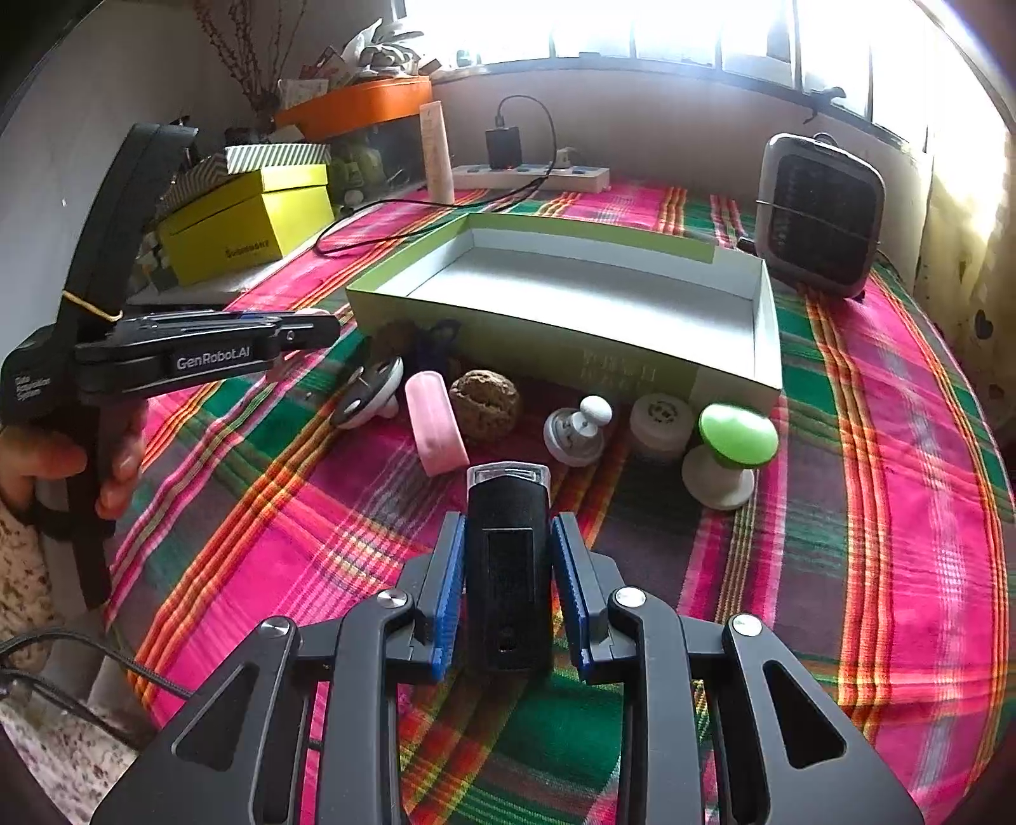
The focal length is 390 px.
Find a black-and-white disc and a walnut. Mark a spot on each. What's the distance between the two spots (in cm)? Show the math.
Black-and-white disc: pixel (372, 394), depth: about 17.0 cm
Walnut: pixel (485, 403), depth: about 16.1 cm
Gap in the image plane: about 5.2 cm
Depth gap = 17.0 - 16.1 = 0.9 cm
Straight-line distance = sqrt(gap in the image plane^2 + depth gap^2) = sqrt(5.2^2 + 0.9^2) = 5.3 cm
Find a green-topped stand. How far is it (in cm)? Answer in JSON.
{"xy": [733, 454], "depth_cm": 12.0}
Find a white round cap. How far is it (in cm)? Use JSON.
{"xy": [660, 416], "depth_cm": 15.0}
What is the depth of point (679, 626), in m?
0.07
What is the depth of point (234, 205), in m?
0.36
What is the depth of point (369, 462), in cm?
17.2
